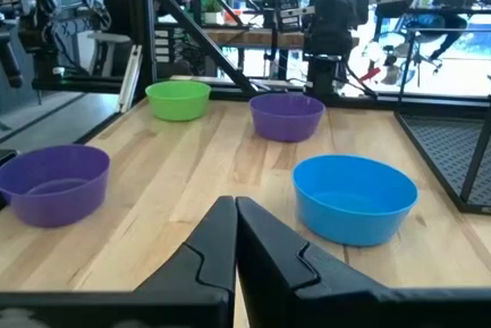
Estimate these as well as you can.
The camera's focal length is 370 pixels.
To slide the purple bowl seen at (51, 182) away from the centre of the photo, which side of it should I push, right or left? right
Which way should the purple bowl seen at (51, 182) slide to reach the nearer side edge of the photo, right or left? left
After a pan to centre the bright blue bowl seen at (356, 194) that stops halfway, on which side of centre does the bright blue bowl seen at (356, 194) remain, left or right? right
